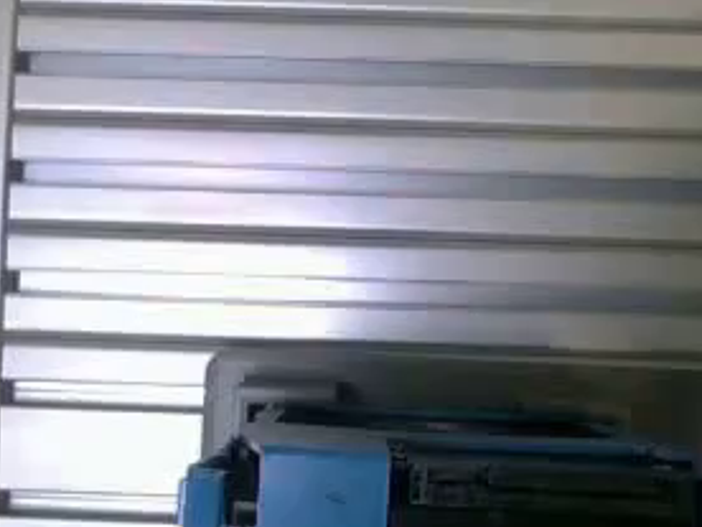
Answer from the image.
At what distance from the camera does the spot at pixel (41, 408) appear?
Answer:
approx. 360 millimetres
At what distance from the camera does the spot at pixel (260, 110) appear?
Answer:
approx. 361 millimetres
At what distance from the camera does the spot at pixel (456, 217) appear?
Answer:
approx. 358 millimetres
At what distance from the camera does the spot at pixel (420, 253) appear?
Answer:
approx. 358 millimetres
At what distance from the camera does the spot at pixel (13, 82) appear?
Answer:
approx. 366 millimetres
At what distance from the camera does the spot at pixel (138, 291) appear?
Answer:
approx. 360 millimetres
